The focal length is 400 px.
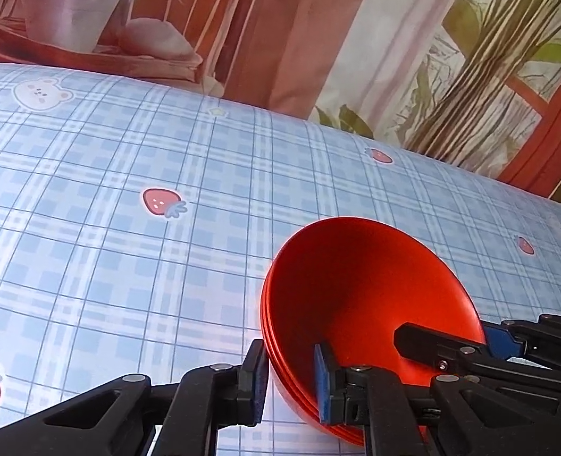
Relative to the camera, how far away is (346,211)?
28.6cm

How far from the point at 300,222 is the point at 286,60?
241 mm

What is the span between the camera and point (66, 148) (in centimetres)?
24.2

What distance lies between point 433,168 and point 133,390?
374 mm

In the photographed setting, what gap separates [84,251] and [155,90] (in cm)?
19.0

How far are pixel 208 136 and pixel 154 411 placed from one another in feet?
0.793

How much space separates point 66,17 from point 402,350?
45.5 cm

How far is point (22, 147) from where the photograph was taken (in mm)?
229

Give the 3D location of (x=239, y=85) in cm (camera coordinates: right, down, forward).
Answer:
(-4.8, -16.5, 44.2)

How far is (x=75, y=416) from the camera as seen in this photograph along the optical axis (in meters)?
0.070

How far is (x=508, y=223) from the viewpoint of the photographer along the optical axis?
14.08 inches

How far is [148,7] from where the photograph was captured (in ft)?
1.187

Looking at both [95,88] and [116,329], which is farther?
[95,88]

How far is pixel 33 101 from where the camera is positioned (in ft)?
0.872

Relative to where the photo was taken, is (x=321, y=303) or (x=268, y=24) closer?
(x=321, y=303)

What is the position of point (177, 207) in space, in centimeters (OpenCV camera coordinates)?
(-6.2, -1.3, 23.6)

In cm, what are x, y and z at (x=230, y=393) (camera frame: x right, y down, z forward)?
(-1.3, 4.2, 9.6)

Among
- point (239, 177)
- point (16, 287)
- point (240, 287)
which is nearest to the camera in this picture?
point (16, 287)

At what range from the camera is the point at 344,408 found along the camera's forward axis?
0.324 feet

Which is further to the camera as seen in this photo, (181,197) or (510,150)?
(510,150)

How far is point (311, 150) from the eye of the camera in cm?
32.7

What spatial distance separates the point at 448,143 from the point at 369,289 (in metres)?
0.354

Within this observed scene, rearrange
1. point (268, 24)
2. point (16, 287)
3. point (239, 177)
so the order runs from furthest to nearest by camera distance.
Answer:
point (268, 24), point (239, 177), point (16, 287)
